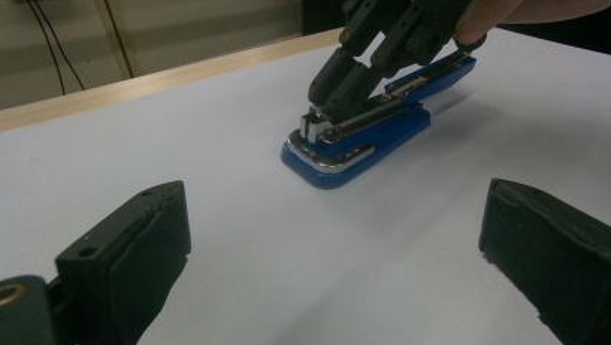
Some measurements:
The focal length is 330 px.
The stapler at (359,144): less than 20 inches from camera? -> Yes
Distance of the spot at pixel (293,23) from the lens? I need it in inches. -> 65.5
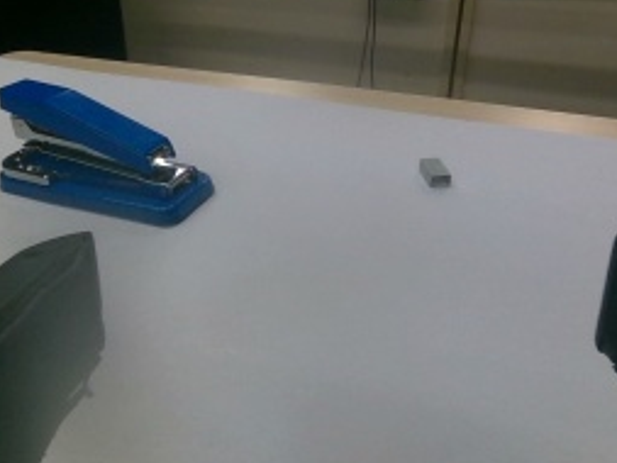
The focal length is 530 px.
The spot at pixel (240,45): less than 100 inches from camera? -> Yes
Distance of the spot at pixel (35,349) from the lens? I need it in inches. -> 2.8
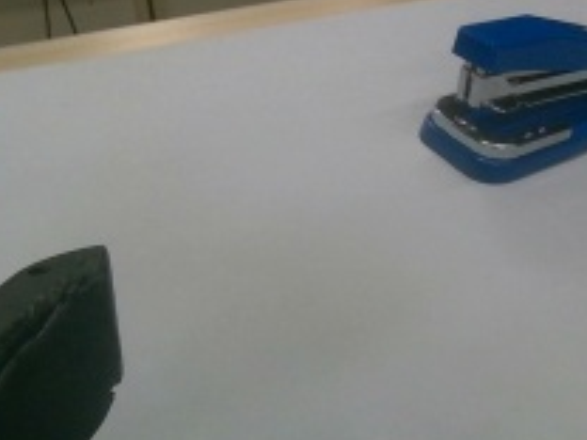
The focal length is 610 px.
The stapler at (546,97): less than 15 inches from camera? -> Yes
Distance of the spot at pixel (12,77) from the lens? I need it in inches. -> 14.2
